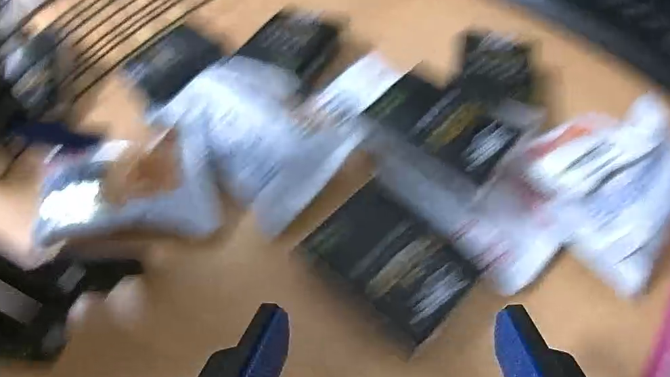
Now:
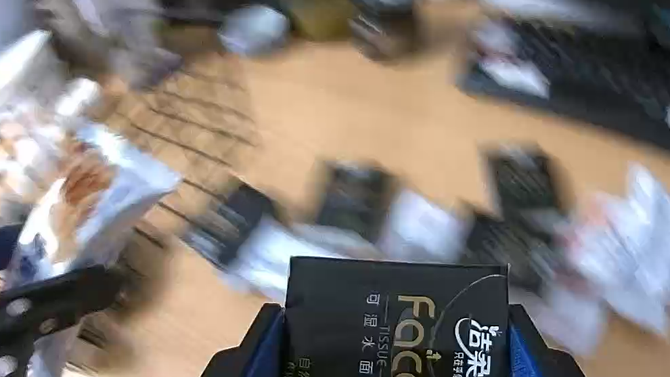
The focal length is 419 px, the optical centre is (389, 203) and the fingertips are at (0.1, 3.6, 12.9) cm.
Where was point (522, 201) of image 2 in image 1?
[491, 86]
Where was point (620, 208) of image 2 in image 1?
[612, 128]
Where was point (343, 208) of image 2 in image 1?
[282, 46]
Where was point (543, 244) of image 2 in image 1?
[503, 136]
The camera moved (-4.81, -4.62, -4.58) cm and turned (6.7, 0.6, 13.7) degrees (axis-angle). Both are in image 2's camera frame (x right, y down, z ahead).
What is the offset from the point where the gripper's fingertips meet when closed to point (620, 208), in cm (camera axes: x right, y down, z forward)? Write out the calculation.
Same point in image 1: (612, 128)
Lens distortion: too large to triangulate
Estimated depth ≈ 24.3 cm
Right of the camera ≈ 15.1 cm
Down from the camera ≈ 0.3 cm
Offset = (right, down, depth) - fingertips = (15.1, 0.3, 24.3) - (0.1, 3.6, 12.9) = (15.0, -3.3, 11.4) cm
Between the fingers? no
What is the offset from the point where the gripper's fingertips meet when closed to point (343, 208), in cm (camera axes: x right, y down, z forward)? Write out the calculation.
Same point in image 1: (282, 46)
Lens distortion: too large to triangulate
Estimated depth ≈ 26.8 cm
Right of the camera = (x - centre x) * depth / focal length = (343 - 389) * 26.8 / 419 = -2.9 cm
Down from the camera = (y - centre y) * depth / focal length = (208 - 203) * 26.8 / 419 = 0.3 cm
Offset = (right, down, depth) - fingertips = (-2.9, 0.3, 26.8) - (0.1, 3.6, 12.9) = (-3.0, -3.3, 13.9) cm
Between the fingers? no
